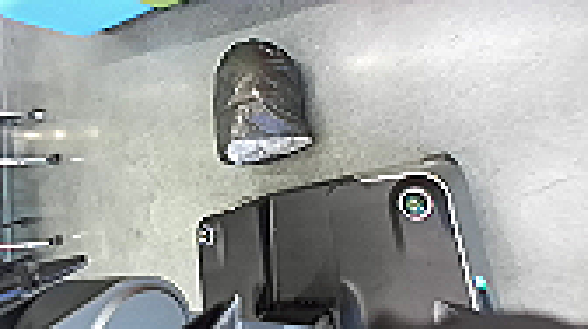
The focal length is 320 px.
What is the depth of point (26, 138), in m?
2.20
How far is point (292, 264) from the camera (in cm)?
72.4
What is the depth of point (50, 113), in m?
1.97
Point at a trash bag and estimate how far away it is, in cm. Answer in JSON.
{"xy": [260, 124], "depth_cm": 82.2}
